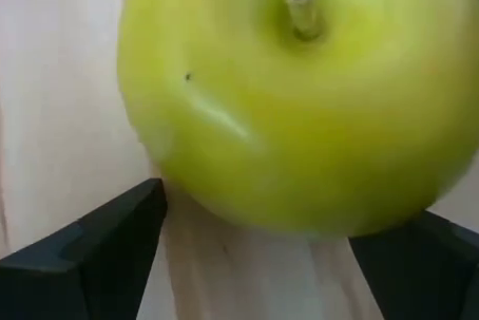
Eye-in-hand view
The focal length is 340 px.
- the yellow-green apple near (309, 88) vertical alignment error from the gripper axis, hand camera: Up: 1.7 inches.
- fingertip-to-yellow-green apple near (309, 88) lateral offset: Right: 0.2 inches.
